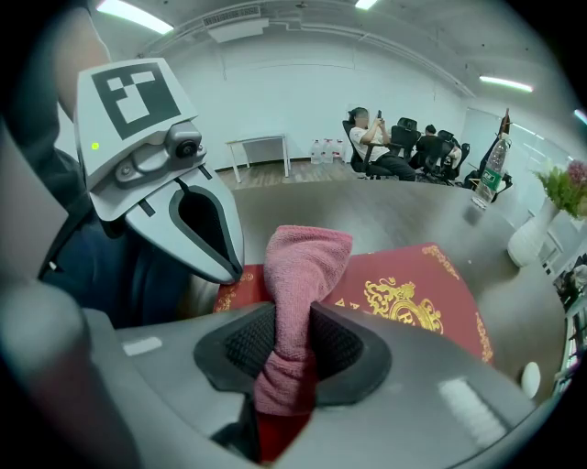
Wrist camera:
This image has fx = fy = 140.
**Question:** Camera-to-spot at pixel (349, 129) range, in m?
**Answer:** About 1.33 metres

**Question:** Can you tell how far the spot at pixel (363, 140) is from the camera, in m?
**Answer:** About 1.24 metres

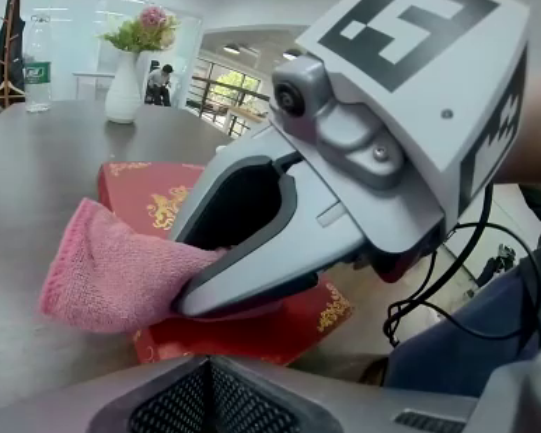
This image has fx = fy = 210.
**Question:** Camera-to-spot at pixel (128, 202) range, in m?
**Answer:** About 0.17 metres

**Question:** Can you tell how far the spot at pixel (104, 310) is from the camera, in m?
**Answer:** About 0.08 metres

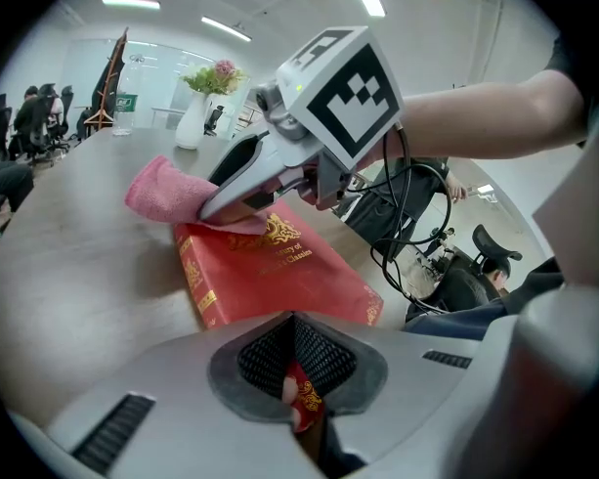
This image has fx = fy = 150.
**Question:** Camera-to-spot at pixel (285, 209) range, in m?
**Answer:** About 0.25 metres

**Question:** Can you tell how far the spot at pixel (205, 326) is from the camera, in m?
**Answer:** About 0.11 metres

